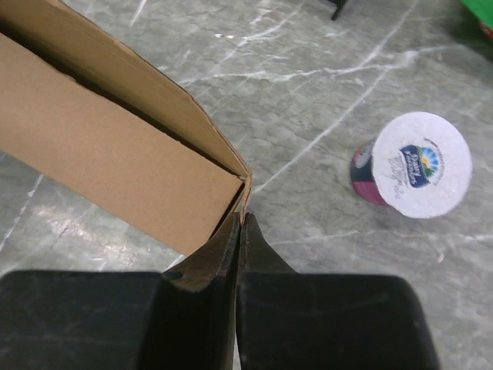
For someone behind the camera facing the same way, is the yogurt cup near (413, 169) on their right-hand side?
Yes.
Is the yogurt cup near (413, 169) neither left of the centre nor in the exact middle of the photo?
Yes.
